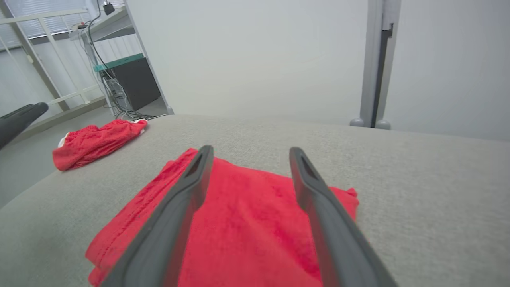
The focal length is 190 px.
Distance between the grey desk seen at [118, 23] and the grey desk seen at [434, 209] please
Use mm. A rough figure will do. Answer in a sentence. The segment joining the grey desk seen at [118, 23] and the grey desk seen at [434, 209] has a length of 1646mm.
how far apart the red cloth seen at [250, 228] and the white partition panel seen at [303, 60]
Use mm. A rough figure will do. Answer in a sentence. Measured point to point, the red cloth seen at [250, 228] and the white partition panel seen at [303, 60] are 558mm apart.
